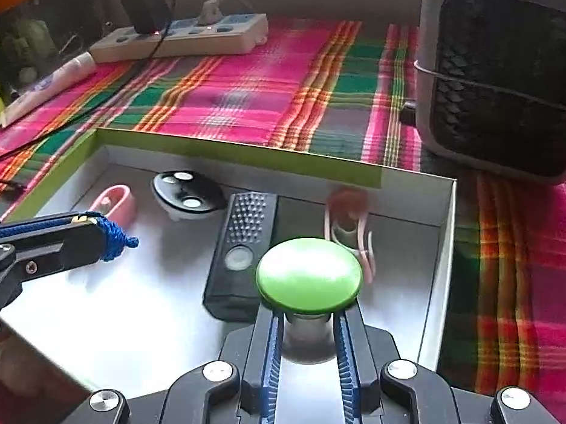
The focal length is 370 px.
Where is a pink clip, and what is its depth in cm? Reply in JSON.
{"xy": [117, 202], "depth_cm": 21.3}
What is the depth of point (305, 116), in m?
0.281
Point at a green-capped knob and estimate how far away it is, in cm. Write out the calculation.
Location: (308, 275)
Edges: (256, 276), (362, 276)
Size in the image = 362 - 256 = 106 px
True size ≈ 3.2 cm
Distance from the camera = focal length × true size / size in the image = 370 × 3.2 / 106 = 11.2 cm
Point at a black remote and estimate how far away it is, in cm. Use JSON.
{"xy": [231, 297], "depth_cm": 15.0}
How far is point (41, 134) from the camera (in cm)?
31.8
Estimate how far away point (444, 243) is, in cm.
15.6
